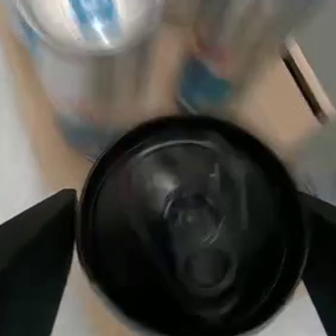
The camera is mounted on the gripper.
Query: Depth reading at the black-topped can near (192, 226)? I need it in mm. Roughly is fine. Digits only.
Result: 91
Query: I need the width of the black-topped can near (192, 226). I need it in mm. Roughly is fine. Digits only.
Result: 54
